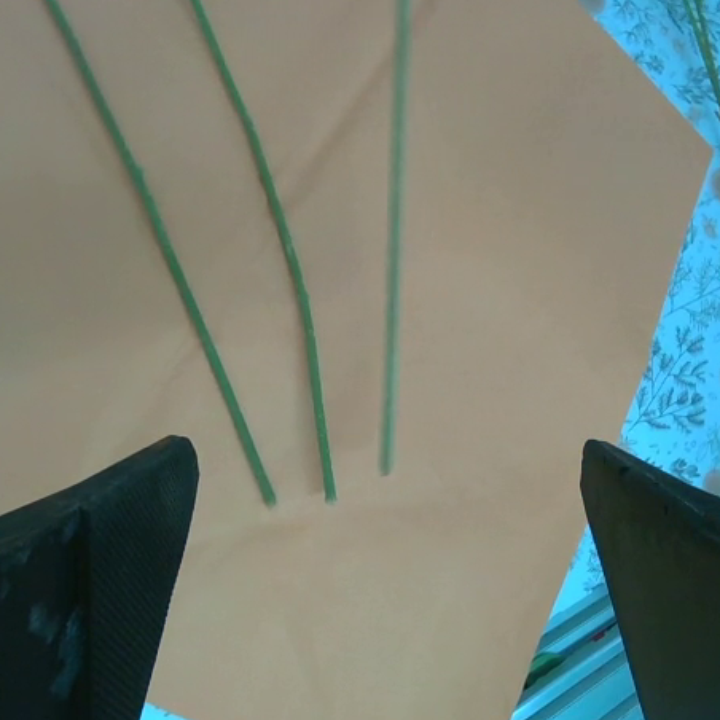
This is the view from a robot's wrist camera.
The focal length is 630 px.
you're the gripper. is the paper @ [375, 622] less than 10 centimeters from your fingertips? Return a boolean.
false
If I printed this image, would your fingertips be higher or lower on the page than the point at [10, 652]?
higher
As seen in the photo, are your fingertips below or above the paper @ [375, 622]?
above
